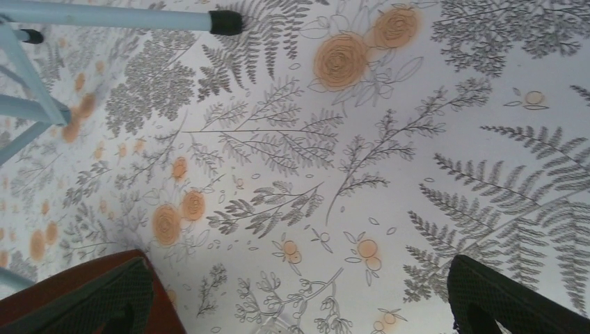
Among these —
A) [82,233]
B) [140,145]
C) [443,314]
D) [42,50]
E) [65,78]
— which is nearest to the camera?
[443,314]

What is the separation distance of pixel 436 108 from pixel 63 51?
47.4cm

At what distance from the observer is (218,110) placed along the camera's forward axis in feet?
0.857

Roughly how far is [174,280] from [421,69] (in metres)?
0.266

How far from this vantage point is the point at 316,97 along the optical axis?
21.7 cm

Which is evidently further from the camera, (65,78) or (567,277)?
(65,78)

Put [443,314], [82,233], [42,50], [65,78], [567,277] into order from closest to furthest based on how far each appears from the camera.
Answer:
[567,277] < [443,314] < [82,233] < [65,78] < [42,50]

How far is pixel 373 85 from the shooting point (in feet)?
0.650

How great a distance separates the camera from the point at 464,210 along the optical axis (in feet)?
0.553

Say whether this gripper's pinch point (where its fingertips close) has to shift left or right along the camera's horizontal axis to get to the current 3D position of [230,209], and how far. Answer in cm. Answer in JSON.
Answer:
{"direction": "left", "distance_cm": 5.6}

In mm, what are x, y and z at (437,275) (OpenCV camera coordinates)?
(82, 61, 173)

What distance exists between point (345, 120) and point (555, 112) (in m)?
0.113

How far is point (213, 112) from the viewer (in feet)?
0.866

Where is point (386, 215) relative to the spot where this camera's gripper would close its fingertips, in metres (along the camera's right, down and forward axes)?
(0.055, -0.005, 0.093)

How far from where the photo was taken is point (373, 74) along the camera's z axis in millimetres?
199

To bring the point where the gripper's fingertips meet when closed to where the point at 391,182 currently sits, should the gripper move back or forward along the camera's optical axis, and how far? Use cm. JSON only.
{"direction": "forward", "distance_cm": 9.3}

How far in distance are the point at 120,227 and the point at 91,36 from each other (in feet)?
0.805

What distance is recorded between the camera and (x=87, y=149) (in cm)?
35.7

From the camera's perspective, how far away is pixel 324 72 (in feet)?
0.707

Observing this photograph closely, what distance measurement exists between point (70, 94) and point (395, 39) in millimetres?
406

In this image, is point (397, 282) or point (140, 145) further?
point (140, 145)

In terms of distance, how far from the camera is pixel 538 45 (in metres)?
0.157

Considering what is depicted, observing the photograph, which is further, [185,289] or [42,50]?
[42,50]

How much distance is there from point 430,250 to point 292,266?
9.5 cm

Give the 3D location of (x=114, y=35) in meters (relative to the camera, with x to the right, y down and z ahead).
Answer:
(-0.213, -0.158, 0.347)

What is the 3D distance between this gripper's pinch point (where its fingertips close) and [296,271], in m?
0.127

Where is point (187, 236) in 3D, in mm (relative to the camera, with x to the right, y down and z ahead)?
(-98, 60, 269)
